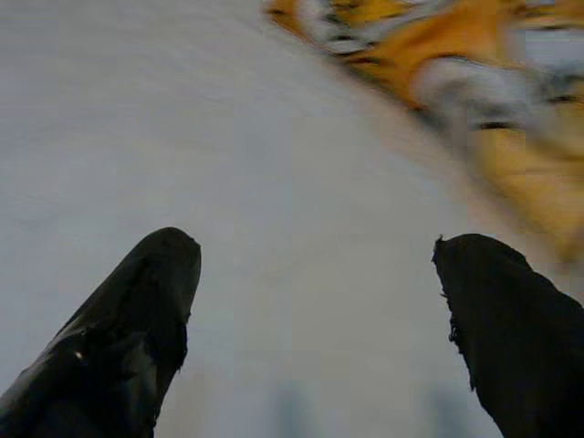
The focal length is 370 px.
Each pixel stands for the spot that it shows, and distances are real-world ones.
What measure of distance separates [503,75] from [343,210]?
173 mm

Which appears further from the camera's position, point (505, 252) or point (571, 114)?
point (571, 114)

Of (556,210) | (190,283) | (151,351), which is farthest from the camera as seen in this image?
(556,210)

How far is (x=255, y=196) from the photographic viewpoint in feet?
0.97

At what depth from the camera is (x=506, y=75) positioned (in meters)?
0.30

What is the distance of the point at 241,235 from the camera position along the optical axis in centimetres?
26.7

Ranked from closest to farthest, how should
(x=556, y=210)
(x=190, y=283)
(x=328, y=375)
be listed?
(x=190, y=283), (x=328, y=375), (x=556, y=210)

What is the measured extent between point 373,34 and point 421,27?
58mm

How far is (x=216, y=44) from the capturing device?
1.683 feet

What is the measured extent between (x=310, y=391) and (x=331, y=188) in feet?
0.52

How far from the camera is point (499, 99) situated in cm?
30.5

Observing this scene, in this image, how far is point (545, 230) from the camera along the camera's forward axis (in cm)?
27.1

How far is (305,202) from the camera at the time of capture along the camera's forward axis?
292mm

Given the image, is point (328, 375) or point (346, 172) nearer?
point (328, 375)

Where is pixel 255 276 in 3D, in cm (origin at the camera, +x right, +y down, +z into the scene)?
(-2.4, 4.0, 24.3)

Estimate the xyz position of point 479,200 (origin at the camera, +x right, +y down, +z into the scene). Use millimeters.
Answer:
(149, -12, 295)

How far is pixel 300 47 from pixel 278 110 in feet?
0.56

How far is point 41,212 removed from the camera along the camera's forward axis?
0.28 m

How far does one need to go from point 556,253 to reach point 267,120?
26.8cm

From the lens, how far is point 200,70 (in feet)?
1.49

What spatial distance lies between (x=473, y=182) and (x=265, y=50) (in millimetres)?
331

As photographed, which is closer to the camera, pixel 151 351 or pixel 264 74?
pixel 151 351

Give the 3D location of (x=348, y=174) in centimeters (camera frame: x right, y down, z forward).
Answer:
(4.8, -3.5, 31.7)
